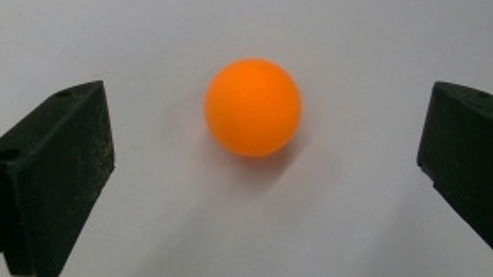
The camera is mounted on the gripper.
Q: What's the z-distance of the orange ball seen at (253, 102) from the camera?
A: approximately 140 mm
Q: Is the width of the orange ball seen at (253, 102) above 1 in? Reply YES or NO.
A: YES
